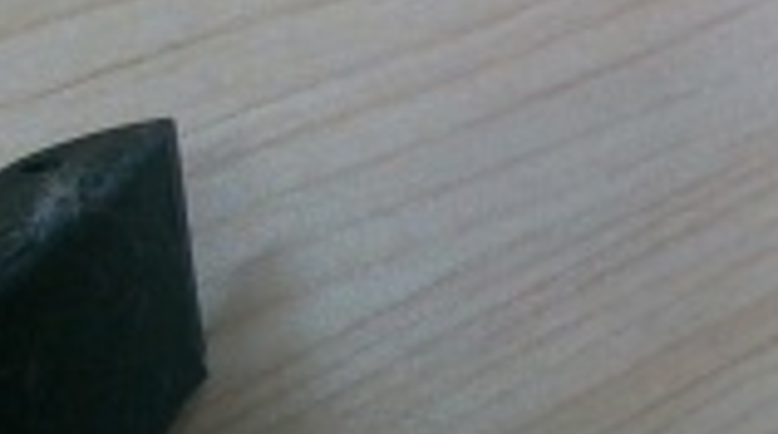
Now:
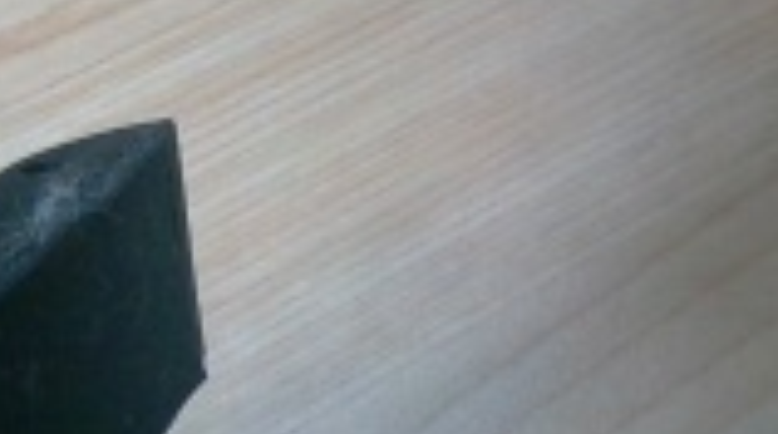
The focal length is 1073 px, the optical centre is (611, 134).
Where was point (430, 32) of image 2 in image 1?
out of view
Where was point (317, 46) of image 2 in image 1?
out of view
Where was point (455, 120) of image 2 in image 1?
out of view
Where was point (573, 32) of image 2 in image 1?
out of view
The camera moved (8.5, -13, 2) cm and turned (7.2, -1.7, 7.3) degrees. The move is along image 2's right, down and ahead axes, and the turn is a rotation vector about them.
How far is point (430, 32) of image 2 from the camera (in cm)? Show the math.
In image 1: out of view, so can't triangulate
Estimated depth ~ 18.0 cm
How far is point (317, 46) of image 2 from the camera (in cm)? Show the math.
In image 1: out of view, so can't triangulate
Estimated depth ~ 18.0 cm
